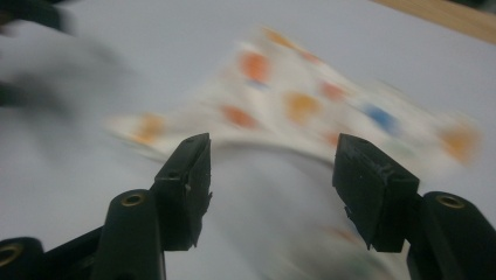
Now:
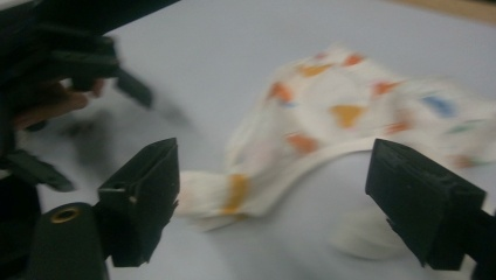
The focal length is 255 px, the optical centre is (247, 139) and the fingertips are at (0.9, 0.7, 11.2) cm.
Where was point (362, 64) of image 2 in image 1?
[321, 63]
